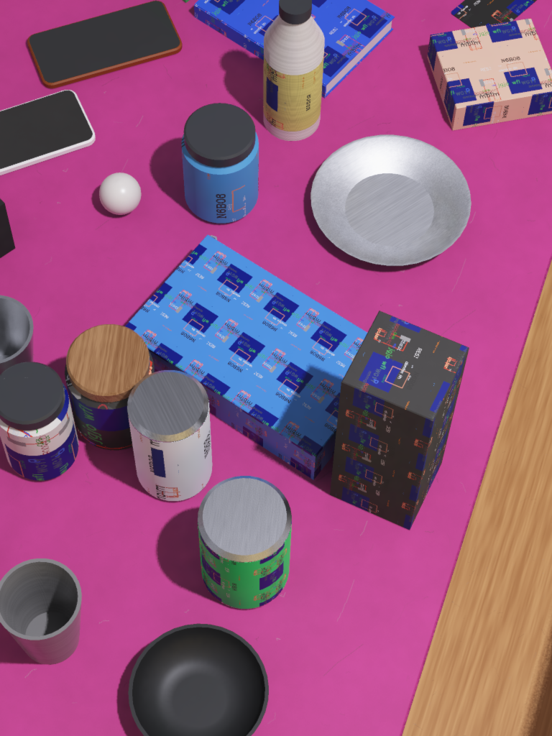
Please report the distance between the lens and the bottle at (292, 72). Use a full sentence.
The bottle at (292, 72) sits 1.45 metres from the camera.
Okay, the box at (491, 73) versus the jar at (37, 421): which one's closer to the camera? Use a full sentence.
Of the box at (491, 73) and the jar at (37, 421), the one in front from the camera's view is the jar.
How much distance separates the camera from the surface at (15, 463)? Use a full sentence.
The surface at (15, 463) sits 1.33 metres from the camera.
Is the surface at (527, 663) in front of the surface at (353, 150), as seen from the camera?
no
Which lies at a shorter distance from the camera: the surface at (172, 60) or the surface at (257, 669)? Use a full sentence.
Of the surface at (172, 60) and the surface at (257, 669), the camera is closer to the surface at (257, 669).
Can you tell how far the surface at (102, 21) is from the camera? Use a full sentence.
The depth at the surface at (102, 21) is 1.60 metres.
